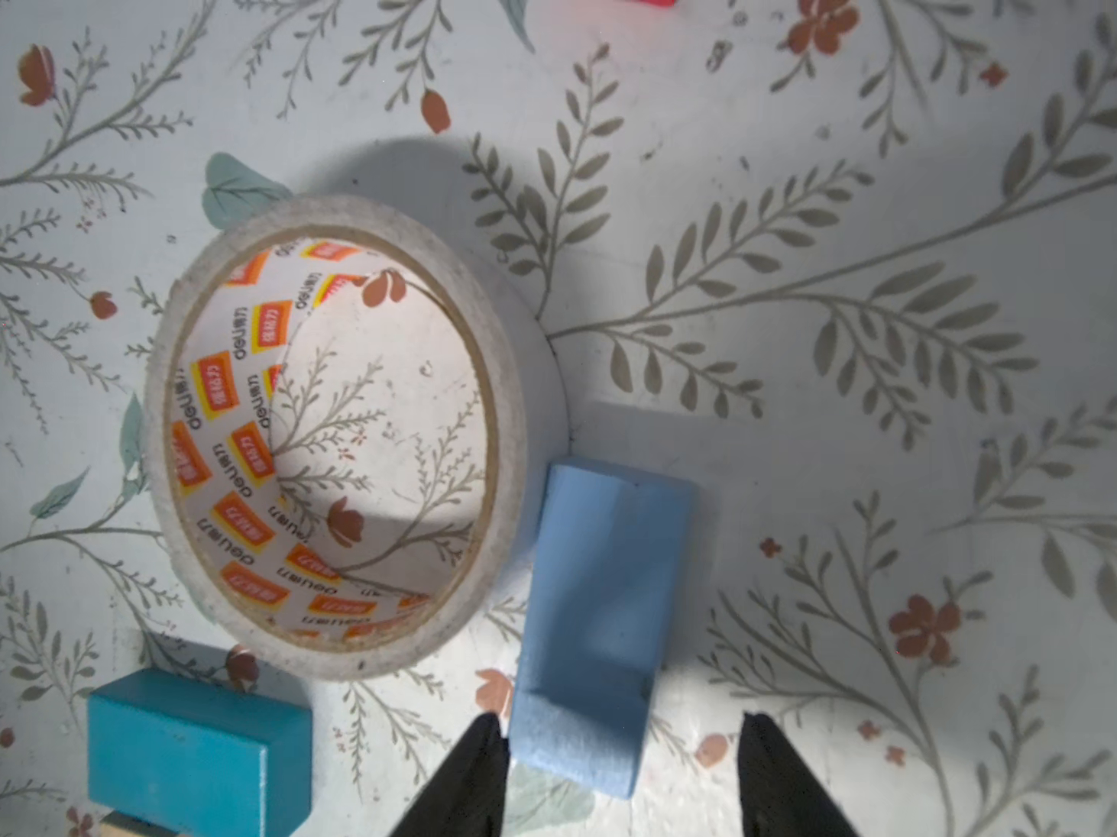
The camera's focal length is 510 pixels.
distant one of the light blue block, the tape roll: The tape roll
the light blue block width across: 2.9cm
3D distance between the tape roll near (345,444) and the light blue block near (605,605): 8.0cm
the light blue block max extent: 6.2cm
